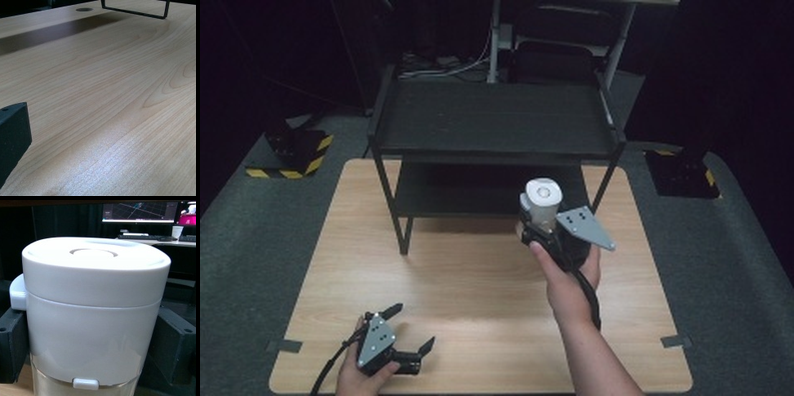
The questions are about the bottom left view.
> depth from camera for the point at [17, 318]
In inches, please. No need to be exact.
Approx. 3 inches
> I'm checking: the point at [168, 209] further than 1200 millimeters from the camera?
Yes
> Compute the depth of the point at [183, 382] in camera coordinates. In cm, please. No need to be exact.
Approx. 8 centimeters
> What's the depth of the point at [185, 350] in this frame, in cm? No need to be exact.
Approx. 8 centimeters
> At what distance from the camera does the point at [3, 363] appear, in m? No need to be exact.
Approx. 0.07 meters
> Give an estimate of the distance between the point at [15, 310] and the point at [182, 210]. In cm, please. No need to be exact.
Approx. 197 centimeters
